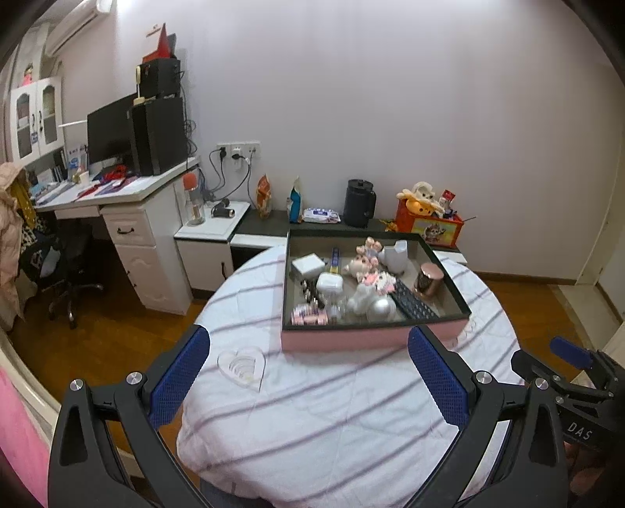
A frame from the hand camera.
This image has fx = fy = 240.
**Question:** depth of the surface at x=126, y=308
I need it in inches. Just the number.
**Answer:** 46.3

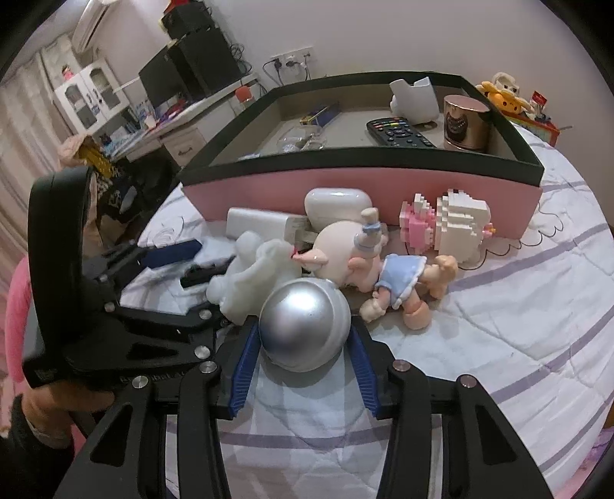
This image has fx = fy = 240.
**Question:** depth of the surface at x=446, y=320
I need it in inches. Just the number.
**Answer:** 4.1

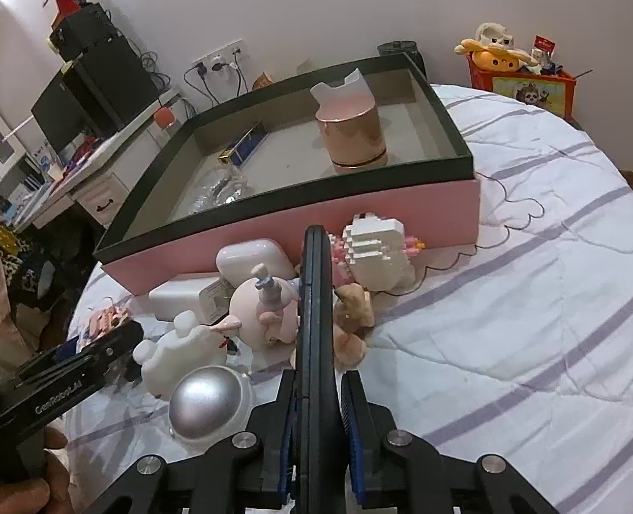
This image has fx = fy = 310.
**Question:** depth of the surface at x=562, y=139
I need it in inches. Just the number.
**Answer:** 7.9

